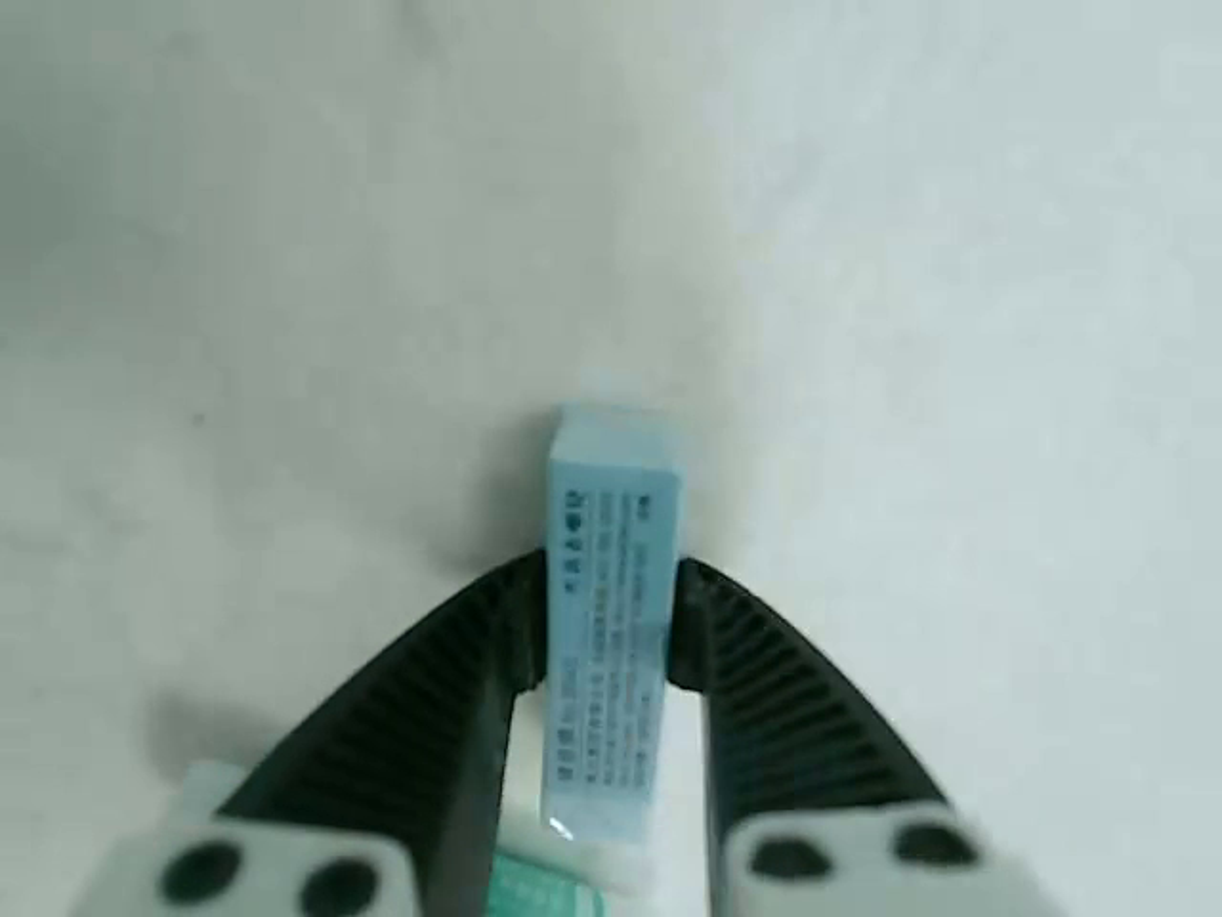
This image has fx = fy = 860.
How wide do my fingers need to spread to hold the small eraser located at (606, 507)?
About 1.8 centimeters.
How long would the small eraser located at (606, 507) be if I held it up to a ruler?
Somewhere around 7.5 centimeters.
